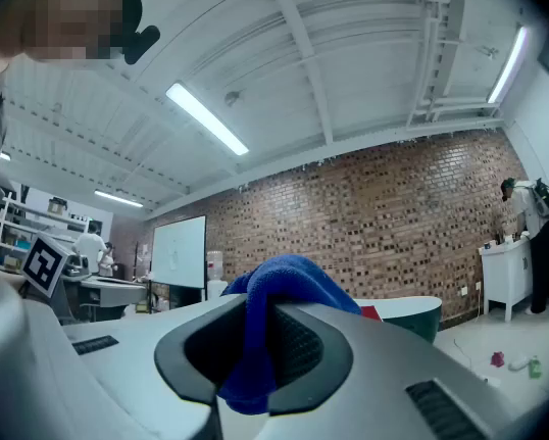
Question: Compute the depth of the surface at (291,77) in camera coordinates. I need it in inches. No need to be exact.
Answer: Approximately 63 inches

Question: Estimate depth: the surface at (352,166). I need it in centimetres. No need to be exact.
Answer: Approximately 231 centimetres

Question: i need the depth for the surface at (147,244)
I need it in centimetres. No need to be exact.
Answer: Approximately 419 centimetres

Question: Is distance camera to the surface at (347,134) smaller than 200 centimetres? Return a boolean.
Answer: False

